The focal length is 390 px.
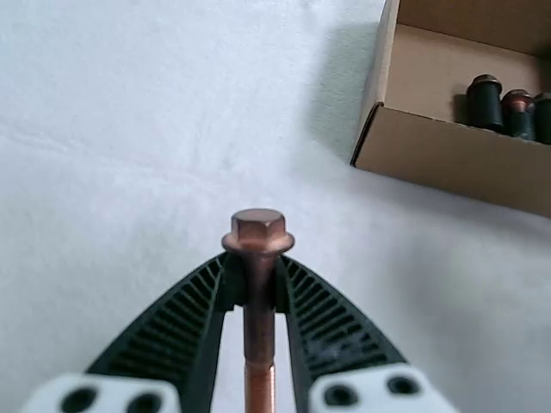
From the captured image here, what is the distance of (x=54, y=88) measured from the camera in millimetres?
266

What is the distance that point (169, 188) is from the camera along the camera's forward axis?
8.95 inches

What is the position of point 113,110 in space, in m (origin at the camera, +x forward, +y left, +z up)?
(0.258, 0.108, 0.063)

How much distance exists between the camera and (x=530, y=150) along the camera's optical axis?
20.9 centimetres

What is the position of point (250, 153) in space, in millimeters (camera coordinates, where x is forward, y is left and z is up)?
(245, 16, 33)

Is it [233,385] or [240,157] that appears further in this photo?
[240,157]

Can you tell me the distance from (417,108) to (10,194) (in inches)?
10.53

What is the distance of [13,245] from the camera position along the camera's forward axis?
0.200m

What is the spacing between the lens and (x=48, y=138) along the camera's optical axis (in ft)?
0.793

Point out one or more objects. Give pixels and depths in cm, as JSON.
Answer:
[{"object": "table", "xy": [130, 130], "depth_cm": 25.0}, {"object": "cardboard box", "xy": [448, 159], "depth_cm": 22.7}]

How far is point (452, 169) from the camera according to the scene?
9.14 inches

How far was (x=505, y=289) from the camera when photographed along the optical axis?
0.212 metres

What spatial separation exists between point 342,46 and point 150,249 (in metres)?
0.220

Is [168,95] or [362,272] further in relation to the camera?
[168,95]

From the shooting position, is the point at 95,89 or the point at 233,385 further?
the point at 95,89

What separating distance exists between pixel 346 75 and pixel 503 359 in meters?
0.210

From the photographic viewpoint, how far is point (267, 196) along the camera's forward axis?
22.9 cm

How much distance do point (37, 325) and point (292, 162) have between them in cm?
16.0
